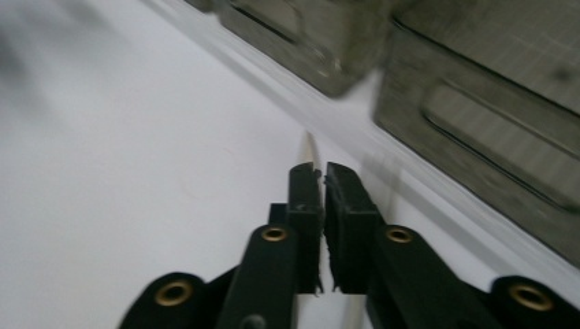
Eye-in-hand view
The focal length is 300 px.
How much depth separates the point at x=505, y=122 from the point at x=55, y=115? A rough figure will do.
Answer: 0.11m farther.
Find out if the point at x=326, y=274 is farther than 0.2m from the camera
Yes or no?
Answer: no
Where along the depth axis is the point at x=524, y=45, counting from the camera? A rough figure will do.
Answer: It's roughly 0.23m from the lens.
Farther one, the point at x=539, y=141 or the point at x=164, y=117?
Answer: That's the point at x=164, y=117.
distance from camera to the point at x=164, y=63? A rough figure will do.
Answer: Depth: 0.26m.
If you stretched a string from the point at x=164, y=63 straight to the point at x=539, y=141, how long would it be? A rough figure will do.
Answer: I'd say 0.26m.
